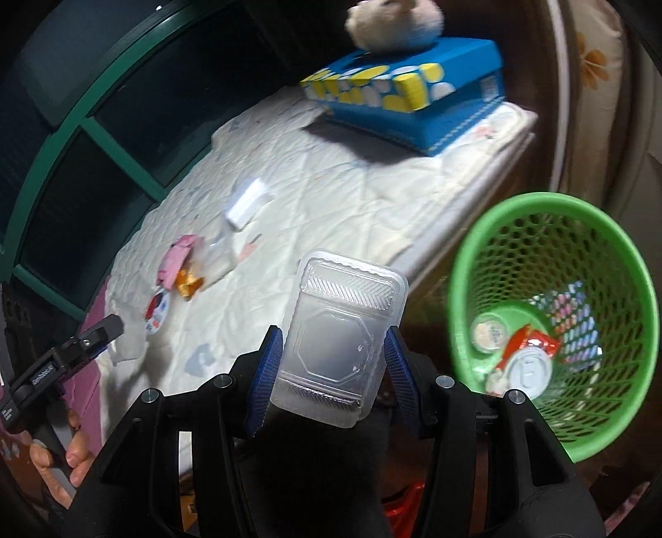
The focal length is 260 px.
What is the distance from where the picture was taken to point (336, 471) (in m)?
0.224

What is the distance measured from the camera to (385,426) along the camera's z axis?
383mm

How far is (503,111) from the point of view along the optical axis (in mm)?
206

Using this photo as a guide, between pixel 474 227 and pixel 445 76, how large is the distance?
5.67 inches

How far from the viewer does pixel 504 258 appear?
27.4 centimetres

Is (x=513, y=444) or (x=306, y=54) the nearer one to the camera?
(x=513, y=444)

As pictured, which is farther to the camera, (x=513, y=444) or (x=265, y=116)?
(x=265, y=116)

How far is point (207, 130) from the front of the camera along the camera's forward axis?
2.129 ft

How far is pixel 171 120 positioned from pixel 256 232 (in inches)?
24.86

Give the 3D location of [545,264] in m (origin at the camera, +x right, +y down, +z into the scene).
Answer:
(0.301, -0.004, 0.268)

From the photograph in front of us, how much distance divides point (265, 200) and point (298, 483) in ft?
1.139

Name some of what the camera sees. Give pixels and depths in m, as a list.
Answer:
- green basket (516, 215): 0.218 m

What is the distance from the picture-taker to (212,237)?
33.7 centimetres

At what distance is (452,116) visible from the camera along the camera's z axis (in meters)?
0.195

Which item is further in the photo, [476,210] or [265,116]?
[265,116]

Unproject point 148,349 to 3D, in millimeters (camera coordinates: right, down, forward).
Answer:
(-266, 118, 282)

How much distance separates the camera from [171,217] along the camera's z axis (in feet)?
1.646

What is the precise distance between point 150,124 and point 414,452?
1.179 metres
